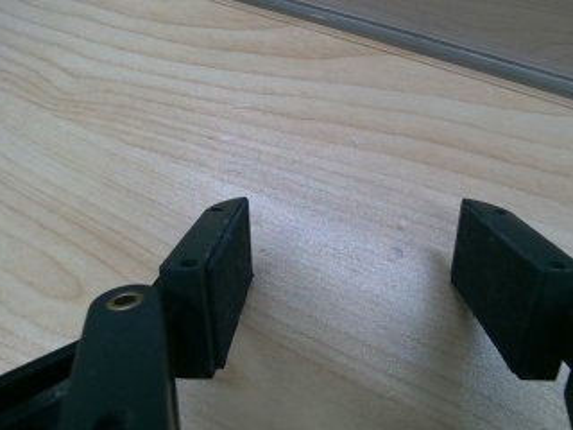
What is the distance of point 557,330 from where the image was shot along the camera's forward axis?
2.55 inches

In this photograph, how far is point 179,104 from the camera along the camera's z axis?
145 mm

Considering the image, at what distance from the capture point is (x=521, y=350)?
68mm

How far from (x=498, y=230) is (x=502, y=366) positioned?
1.61 inches

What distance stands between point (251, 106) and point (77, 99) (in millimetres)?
65

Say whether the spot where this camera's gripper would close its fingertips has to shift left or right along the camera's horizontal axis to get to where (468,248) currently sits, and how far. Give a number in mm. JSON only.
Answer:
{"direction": "right", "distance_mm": 23}

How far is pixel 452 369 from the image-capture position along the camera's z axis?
95 millimetres

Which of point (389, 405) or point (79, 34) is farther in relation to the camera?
point (79, 34)

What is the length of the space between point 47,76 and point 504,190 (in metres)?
0.172

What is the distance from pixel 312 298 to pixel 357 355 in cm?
1.9

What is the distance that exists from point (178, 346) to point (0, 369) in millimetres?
67

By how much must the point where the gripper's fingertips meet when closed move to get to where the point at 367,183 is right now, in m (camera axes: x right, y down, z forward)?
(0.007, -0.016, 0.012)

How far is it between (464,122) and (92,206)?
12.6 centimetres

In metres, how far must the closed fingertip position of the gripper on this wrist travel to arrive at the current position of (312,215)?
0.015

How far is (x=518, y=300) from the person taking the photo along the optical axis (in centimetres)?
6.8

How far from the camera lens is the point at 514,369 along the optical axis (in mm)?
69

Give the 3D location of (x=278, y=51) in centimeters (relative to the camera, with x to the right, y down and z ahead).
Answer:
(-0.3, -6.5, 15.5)

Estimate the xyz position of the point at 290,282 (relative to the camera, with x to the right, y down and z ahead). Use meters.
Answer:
(0.002, 0.019, 0.110)

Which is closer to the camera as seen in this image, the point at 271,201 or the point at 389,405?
the point at 389,405

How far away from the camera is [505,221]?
8.0cm

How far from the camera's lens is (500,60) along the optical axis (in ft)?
0.472

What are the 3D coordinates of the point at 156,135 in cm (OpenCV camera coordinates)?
(-4.4, -2.8, 13.9)

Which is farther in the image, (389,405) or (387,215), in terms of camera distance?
(387,215)

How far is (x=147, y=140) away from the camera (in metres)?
0.138

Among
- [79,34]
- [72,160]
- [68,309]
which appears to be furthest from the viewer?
[79,34]

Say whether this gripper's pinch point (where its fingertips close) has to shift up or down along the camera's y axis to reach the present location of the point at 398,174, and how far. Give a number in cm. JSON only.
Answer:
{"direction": "up", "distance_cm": 2.0}

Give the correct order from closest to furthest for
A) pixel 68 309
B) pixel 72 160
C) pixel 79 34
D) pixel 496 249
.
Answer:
pixel 496 249
pixel 68 309
pixel 72 160
pixel 79 34
